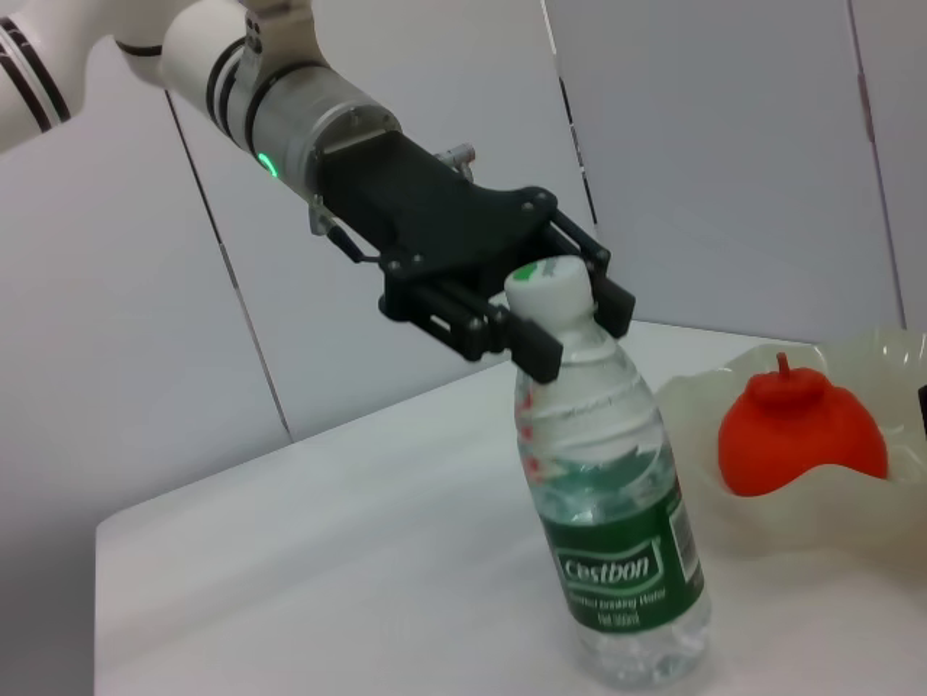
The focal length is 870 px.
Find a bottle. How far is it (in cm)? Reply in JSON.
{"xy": [594, 445], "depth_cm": 34.6}
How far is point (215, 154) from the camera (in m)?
0.870
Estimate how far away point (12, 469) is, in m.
0.830
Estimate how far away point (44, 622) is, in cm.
85.5
